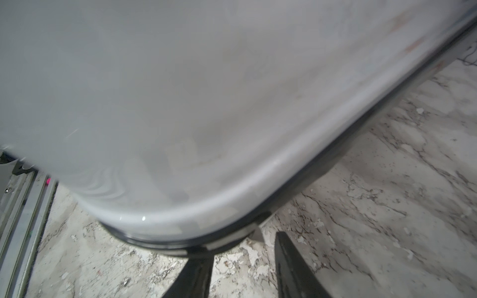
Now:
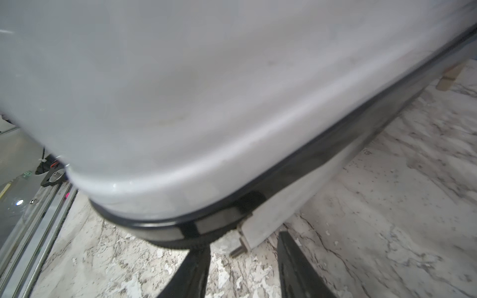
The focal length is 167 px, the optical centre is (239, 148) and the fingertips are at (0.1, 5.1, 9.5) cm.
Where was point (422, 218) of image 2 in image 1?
[371, 165]
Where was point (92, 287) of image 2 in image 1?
[100, 255]
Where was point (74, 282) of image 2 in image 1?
[79, 254]
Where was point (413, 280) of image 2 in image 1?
[364, 207]
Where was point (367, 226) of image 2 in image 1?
[334, 176]
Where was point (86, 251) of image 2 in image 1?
[85, 227]
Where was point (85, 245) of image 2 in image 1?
[82, 223]
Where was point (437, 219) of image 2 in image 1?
[381, 165]
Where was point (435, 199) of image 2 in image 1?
[380, 151]
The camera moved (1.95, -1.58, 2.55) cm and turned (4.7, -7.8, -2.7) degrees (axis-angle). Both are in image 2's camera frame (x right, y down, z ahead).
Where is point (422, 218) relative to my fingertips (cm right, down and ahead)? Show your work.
In image 1: (371, 165)
Lens distortion: small, but non-square pixels can throw off triangulation
Depth by eye: about 15.5 cm
Right of the camera: about 17.1 cm
Down from the camera: about 6.1 cm
Offset = (right, down, depth) - fingertips = (17.1, 6.1, 15.5) - (0.1, 5.1, 9.5) = (17.0, 1.0, 6.0) cm
Between the fingers? no
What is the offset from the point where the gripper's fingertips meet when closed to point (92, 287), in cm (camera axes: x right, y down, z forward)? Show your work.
In image 1: (100, 255)
Lens distortion: small
Without the rotation = (100, 255) rotated by (-4.7, 7.8, 2.7) degrees = (124, 257)
Parallax in x = 124 - 92 = 32 px
Pixels from centre = 124 - 239 = -115 px
Depth = (focal length * move right - pixels from centre * move ahead) / parallax = (167 * 1.95 - (-115) * 2.55) / 32 = (325.65 - (-293.25)) / 32 = 618.9 / 32 = 19.3 cm
Right of the camera: about -17.0 cm
Down from the camera: about 15.1 cm
Offset = (right, down, depth) - fingertips = (-17.0, 15.1, 19.3) - (0.1, 5.1, 9.5) = (-17.1, 10.0, 9.8) cm
Between the fingers? no
